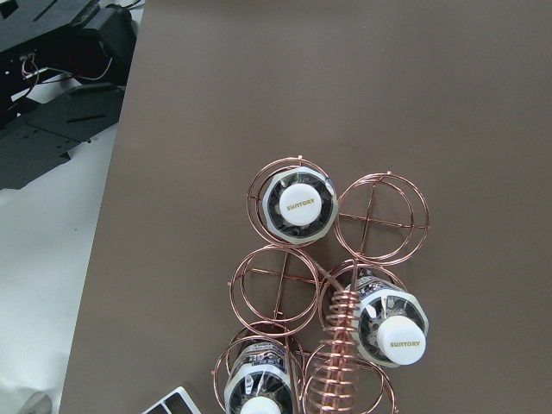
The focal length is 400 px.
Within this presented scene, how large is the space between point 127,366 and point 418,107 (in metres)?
0.489

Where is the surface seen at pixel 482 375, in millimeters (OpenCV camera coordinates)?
(244, 197, 473)

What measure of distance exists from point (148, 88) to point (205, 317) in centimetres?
30.3

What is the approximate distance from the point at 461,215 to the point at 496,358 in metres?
0.173

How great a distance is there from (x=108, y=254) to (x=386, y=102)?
0.402 m

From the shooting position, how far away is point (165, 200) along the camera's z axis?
0.514m

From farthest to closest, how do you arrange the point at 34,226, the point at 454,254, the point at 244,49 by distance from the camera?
the point at 34,226 → the point at 244,49 → the point at 454,254

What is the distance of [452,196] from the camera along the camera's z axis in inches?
19.00

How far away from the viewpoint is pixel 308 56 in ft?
1.653

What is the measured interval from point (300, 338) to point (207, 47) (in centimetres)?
38.7

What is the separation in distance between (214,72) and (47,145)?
0.253 meters

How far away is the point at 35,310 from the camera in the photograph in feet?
2.070

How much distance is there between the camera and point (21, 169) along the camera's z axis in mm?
578

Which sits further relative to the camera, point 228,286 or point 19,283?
point 19,283

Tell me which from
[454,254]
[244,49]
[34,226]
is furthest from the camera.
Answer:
[34,226]

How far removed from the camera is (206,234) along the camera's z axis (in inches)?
20.03

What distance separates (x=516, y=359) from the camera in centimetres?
47.0

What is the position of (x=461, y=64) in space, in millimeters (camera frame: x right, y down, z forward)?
(225, -176, 486)

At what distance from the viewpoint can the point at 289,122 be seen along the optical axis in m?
0.503

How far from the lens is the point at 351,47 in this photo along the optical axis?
49.9 centimetres

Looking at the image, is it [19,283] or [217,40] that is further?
[19,283]

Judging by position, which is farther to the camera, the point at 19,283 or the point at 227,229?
the point at 19,283

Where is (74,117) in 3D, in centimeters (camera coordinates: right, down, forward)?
(-26.2, -11.9, 52.0)
